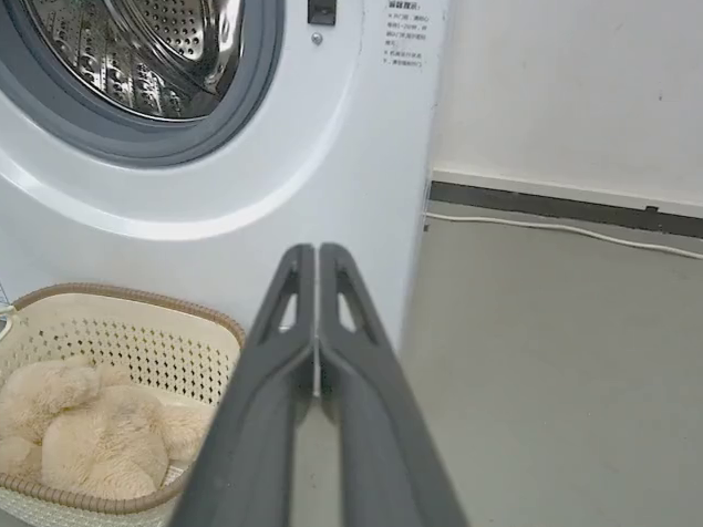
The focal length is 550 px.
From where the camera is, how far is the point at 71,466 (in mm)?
515

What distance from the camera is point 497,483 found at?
65.0 centimetres

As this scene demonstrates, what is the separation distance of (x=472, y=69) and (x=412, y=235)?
1.816 ft

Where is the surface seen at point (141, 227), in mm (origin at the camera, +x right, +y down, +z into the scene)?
(-231, -40, 579)

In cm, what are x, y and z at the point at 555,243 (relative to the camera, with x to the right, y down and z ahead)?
(36.8, -4.0, 102.2)

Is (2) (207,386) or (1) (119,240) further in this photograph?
(2) (207,386)

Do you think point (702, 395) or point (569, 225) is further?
point (569, 225)

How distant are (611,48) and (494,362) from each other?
20.79 inches

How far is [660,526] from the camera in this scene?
0.62 meters

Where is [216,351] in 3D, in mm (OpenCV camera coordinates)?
(-156, 101, 625)

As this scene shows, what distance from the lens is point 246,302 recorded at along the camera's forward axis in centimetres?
59.7

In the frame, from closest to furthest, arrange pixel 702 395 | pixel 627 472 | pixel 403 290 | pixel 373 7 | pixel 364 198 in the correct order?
pixel 373 7, pixel 364 198, pixel 403 290, pixel 627 472, pixel 702 395

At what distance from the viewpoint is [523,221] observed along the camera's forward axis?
1060 millimetres

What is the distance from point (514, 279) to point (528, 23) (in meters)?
0.41

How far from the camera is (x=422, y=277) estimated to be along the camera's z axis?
93.2cm

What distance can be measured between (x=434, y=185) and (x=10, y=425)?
81.4 cm

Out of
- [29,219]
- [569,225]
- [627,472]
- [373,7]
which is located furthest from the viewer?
[569,225]

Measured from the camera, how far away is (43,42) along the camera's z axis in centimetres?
55.8

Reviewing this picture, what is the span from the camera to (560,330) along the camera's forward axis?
0.85 m

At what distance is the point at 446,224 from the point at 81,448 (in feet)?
2.46

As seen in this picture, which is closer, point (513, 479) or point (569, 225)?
point (513, 479)

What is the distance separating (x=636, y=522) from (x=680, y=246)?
0.57 metres

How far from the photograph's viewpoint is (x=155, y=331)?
0.64 m
